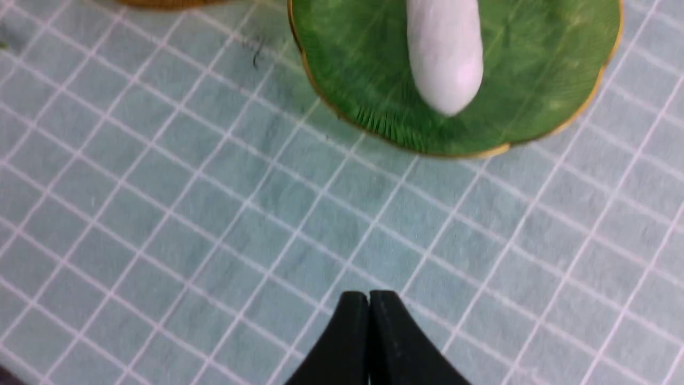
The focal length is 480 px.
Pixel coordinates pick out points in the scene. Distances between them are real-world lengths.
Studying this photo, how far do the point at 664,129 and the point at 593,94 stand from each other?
8.0 cm

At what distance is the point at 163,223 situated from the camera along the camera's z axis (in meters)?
0.387

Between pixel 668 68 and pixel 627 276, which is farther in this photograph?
pixel 668 68

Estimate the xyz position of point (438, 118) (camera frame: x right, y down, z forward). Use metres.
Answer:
(0.068, -0.065, 0.384)

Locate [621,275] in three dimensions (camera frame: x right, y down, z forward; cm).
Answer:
(20.0, 5.5, 36.3)

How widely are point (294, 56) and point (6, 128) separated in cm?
25.0

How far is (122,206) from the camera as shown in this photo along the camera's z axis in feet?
1.284

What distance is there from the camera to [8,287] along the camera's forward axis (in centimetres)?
38.4

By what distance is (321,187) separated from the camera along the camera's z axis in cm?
38.5

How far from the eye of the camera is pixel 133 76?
1.353 ft

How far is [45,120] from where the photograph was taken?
1.340 feet

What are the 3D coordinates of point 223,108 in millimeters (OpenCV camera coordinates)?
(-107, -77, 403)

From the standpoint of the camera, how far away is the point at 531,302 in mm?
363

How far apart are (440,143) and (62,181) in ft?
1.005

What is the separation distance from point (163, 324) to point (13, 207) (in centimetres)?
16.1

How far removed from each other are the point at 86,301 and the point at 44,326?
1.50 inches

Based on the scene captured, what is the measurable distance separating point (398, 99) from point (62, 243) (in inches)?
11.52

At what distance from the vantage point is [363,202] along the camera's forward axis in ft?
1.248

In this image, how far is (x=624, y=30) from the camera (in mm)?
400
